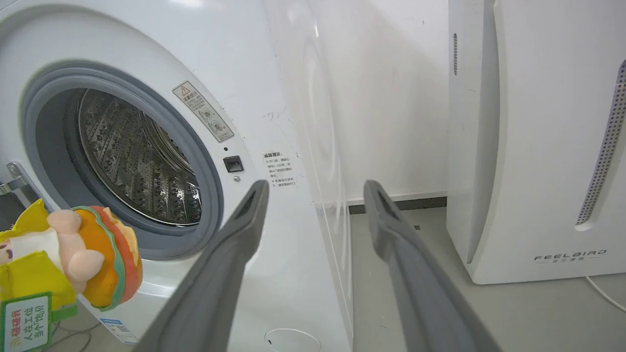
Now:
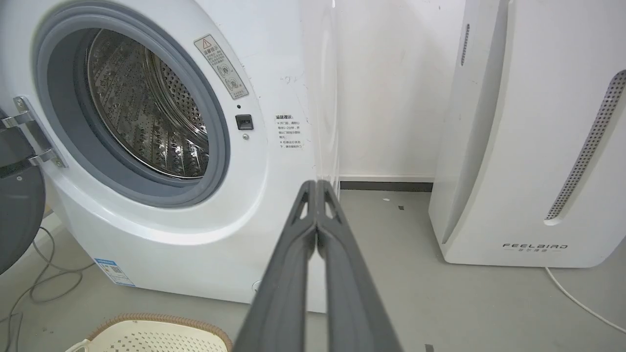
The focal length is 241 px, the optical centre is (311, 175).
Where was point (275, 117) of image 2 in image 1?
[263, 156]
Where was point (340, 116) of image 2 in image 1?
[339, 140]
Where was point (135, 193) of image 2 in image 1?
hidden
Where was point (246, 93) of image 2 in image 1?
[231, 134]
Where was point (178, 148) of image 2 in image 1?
[179, 193]
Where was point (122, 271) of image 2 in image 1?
[128, 329]
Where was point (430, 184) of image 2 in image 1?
[444, 198]
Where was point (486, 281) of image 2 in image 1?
[523, 301]
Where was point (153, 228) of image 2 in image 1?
[154, 282]
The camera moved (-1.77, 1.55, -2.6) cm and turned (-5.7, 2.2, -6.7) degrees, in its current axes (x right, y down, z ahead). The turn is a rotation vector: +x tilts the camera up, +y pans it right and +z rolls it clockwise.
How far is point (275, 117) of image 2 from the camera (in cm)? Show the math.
In image 1: (263, 156)
Lens distortion: small
Without the rotation = (263, 156) rotated by (5.7, -2.2, 6.7) degrees = (257, 125)
Shift in x = 257 - 275 = -18 px
Pixels from centre = 257 - 311 = -54 px
Depth = (focal length * move right - pixels from centre * move ahead) / shift = (241 * (-1.77) - (-54) * (-2.6)) / (-18) = (-426.57 - 140.4) / (-18) = -566.97 / (-18) = 31.5 cm
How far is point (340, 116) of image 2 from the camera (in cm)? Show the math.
In image 1: (339, 140)
Lens distortion: small
Without the rotation = (339, 140) rotated by (5.7, -2.2, 6.7) degrees = (335, 118)
Shift in x = 335 - 340 = -5 px, too small to triangulate
Estimated depth: about 81.5 cm
